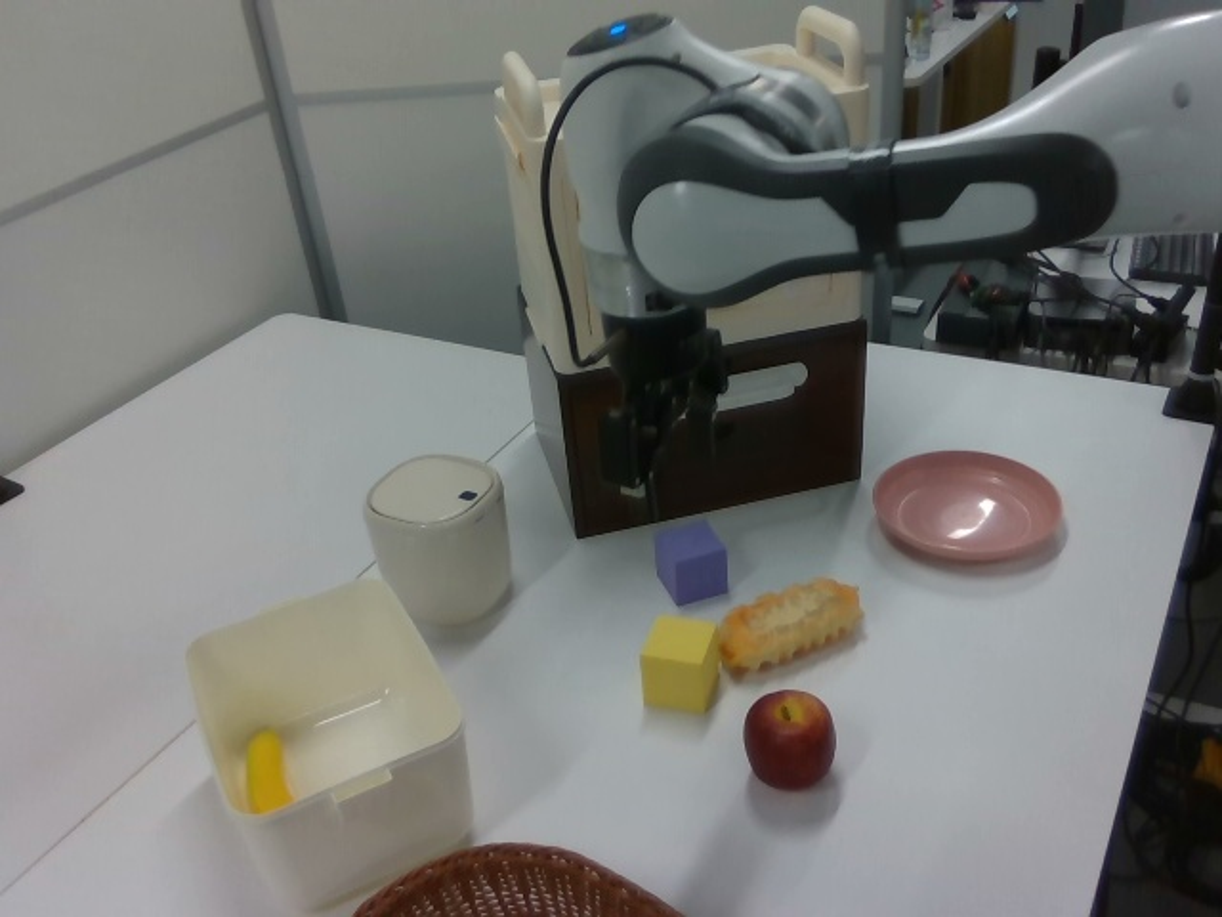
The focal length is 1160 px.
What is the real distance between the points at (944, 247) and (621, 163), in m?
0.218
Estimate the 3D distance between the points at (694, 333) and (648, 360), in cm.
3.7
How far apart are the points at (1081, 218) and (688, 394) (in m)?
0.356
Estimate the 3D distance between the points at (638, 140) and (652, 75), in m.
0.039
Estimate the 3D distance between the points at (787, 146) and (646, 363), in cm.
20.7
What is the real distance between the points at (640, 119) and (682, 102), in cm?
2.8
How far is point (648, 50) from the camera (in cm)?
68.8
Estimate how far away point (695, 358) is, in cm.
81.7
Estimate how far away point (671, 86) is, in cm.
69.8
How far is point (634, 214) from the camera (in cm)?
63.7
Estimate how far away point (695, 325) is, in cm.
80.6
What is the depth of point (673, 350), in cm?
80.4
